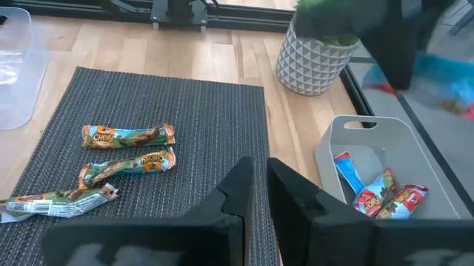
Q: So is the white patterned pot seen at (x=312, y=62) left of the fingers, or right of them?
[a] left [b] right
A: [b] right
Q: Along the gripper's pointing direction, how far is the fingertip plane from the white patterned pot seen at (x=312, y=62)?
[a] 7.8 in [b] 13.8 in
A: [b] 13.8 in
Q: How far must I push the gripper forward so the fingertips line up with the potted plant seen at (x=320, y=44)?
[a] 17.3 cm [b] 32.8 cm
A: [b] 32.8 cm
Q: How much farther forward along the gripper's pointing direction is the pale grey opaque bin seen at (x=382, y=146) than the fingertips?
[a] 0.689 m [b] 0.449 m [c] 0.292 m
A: [c] 0.292 m
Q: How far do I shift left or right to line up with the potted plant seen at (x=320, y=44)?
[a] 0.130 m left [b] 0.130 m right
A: [b] 0.130 m right
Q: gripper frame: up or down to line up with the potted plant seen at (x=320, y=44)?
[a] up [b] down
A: [a] up
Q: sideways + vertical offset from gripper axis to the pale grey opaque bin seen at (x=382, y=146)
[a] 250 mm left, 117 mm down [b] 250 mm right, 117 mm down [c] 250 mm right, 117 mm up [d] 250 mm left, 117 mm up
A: [b] 250 mm right, 117 mm down
